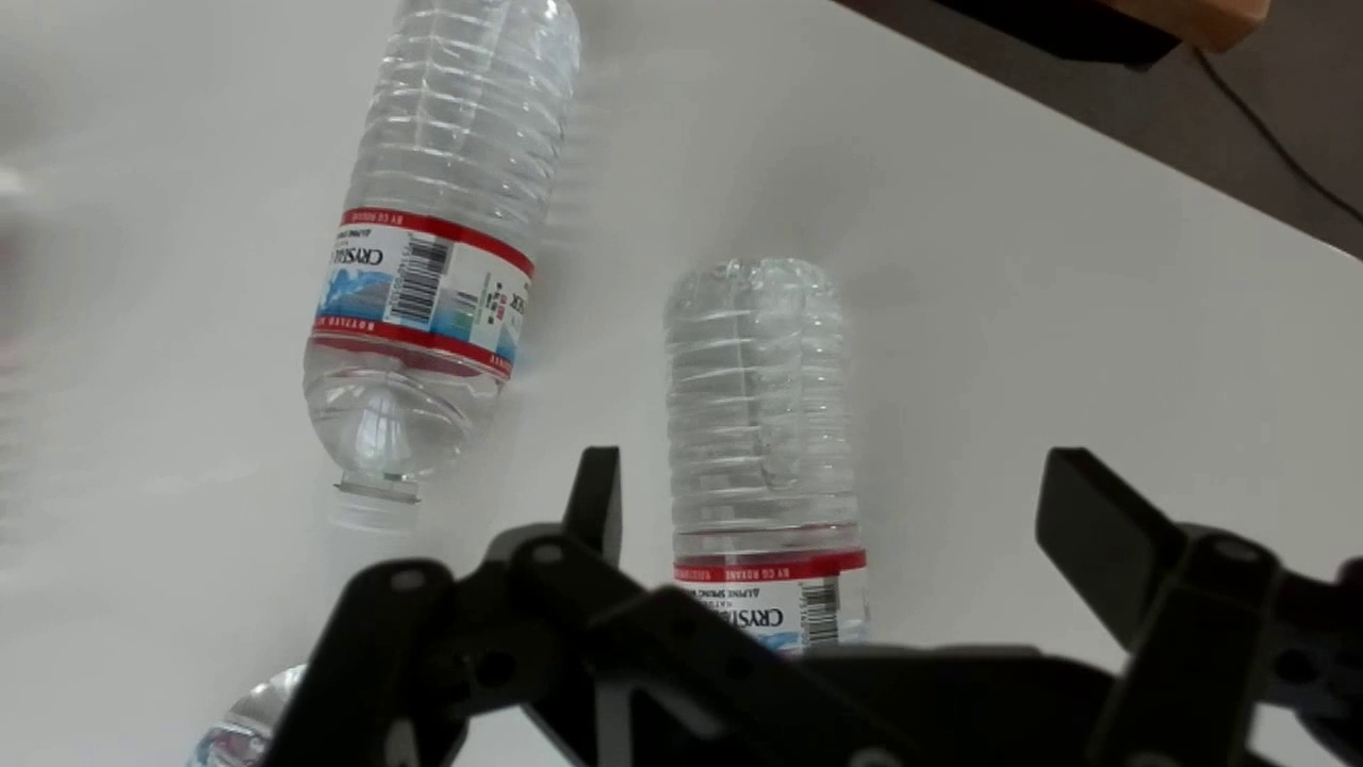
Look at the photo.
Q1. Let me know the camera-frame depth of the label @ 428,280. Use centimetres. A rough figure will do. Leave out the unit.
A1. 24

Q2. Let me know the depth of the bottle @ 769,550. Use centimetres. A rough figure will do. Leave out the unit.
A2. 24

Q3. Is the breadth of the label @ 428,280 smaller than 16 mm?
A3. No

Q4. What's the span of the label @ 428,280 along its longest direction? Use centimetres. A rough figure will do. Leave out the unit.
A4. 6

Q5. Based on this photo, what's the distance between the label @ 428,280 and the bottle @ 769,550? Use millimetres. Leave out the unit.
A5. 135

